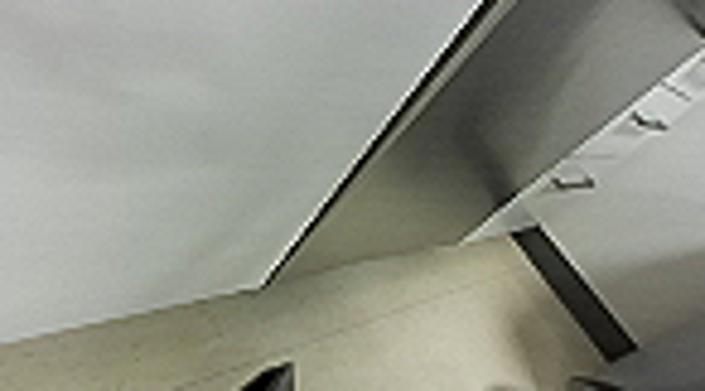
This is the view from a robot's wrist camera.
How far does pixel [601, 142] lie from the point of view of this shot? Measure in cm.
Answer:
105.3 centimetres
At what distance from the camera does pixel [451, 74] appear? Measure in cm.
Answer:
49.0 centimetres
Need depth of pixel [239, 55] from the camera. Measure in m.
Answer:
0.363 metres
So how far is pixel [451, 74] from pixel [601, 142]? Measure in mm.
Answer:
746 millimetres
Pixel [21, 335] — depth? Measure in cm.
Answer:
56.0 centimetres
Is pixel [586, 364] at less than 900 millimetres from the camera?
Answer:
no
